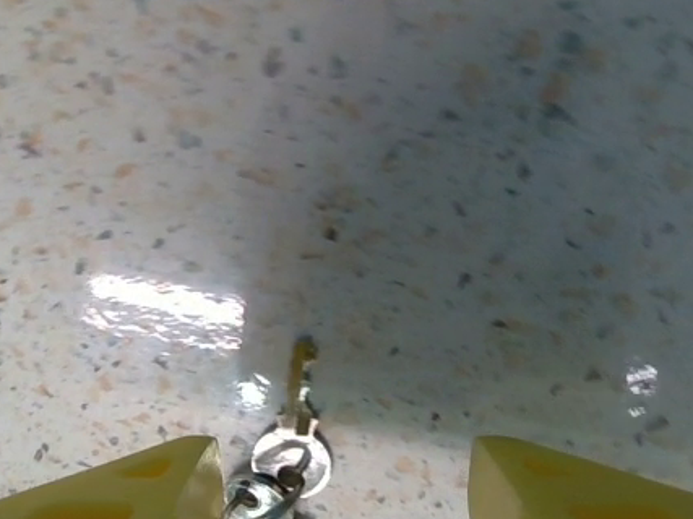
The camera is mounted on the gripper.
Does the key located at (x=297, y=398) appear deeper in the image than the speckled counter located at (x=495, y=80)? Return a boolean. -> True
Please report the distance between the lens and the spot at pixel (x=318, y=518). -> 118 millimeters
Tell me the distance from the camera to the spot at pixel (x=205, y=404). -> 115 millimeters
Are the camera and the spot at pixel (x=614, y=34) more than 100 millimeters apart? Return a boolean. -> False
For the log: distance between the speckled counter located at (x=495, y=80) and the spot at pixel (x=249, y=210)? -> 43 millimeters
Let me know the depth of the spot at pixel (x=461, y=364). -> 104 millimeters
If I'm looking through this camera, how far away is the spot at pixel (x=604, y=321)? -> 97 millimeters
